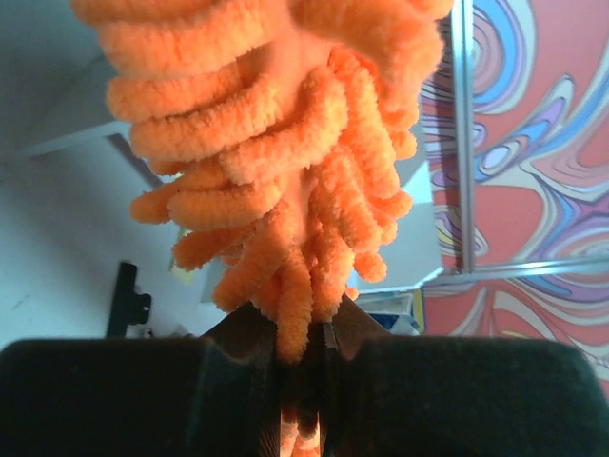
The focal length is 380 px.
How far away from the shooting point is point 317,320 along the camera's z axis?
9.1 cm

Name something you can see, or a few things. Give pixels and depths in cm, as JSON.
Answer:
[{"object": "duster", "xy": [276, 143], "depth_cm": 8.4}]

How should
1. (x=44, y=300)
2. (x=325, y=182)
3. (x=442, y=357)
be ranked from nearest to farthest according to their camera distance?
(x=442, y=357)
(x=325, y=182)
(x=44, y=300)

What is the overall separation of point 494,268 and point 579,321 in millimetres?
232

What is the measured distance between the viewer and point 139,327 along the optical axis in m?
0.457

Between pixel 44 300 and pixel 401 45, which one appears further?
pixel 44 300

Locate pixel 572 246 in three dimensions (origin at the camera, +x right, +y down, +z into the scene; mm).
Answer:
(697, 47, 963)

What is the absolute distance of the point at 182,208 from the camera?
91 mm

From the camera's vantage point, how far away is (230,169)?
0.085 meters

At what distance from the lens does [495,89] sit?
2.315ft

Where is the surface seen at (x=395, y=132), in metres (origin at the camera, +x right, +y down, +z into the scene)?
(0.027, -0.028, 0.110)

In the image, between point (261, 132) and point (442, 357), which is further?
point (261, 132)

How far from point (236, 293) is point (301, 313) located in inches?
0.74

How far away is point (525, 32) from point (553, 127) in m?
0.214

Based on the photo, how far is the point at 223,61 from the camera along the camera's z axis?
0.259 feet

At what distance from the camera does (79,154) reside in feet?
1.341

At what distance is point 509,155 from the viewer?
0.803m

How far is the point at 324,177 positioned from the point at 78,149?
0.410 m
